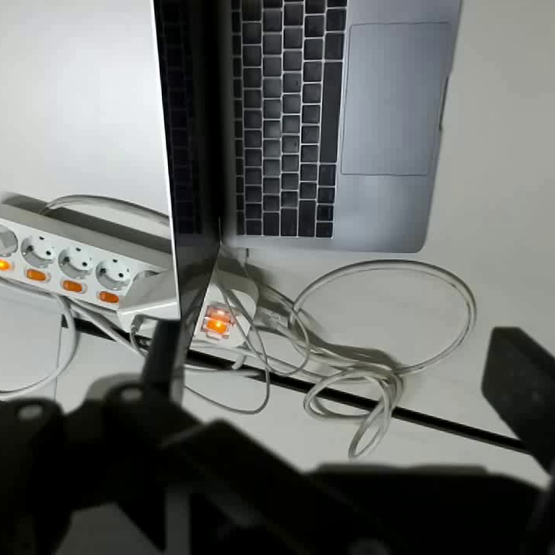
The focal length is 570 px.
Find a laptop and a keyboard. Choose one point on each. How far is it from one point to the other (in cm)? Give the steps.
Laptop: at (334, 64), depth ≈ 51.4 cm
Keyboard: at (289, 31), depth ≈ 50.6 cm
Difference in the image plane ≈ 4.9 cm
Depth difference = 51.4 − 50.6 = 0.8 cm
Total distance = √(difference in the image plane² + depth difference²) = √(4.9² + 0.8²) = 5.0 cm
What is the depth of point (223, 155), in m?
0.57
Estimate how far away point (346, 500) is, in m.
0.08
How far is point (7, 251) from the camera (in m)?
0.61
